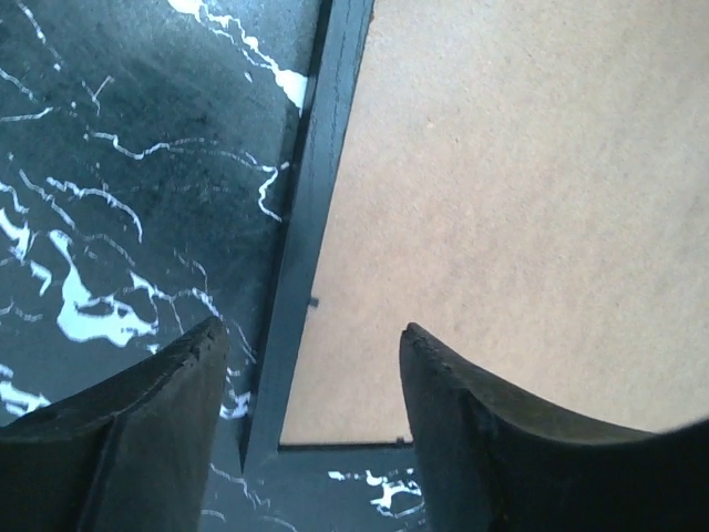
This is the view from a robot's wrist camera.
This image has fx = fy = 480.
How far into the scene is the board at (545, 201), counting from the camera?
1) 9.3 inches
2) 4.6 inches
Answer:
1)
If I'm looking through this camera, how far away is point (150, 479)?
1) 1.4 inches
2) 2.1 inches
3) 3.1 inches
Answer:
3)
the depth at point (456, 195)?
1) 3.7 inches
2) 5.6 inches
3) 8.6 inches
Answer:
3)
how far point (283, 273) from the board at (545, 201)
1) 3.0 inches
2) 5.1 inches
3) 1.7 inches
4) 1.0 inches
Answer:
2)
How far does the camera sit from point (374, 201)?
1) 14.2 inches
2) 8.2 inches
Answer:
2)
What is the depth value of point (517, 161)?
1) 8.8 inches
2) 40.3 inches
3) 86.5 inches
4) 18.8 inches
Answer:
1)
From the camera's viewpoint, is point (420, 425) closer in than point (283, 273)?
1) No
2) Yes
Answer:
2)
